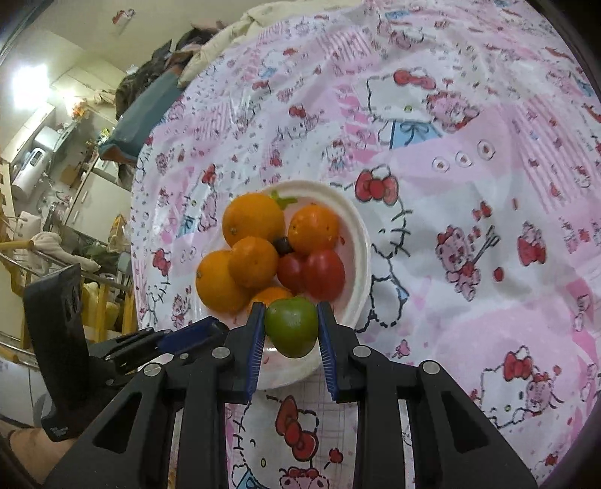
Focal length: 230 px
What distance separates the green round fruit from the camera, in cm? Roughly 10.8 centimeters from the viewpoint.
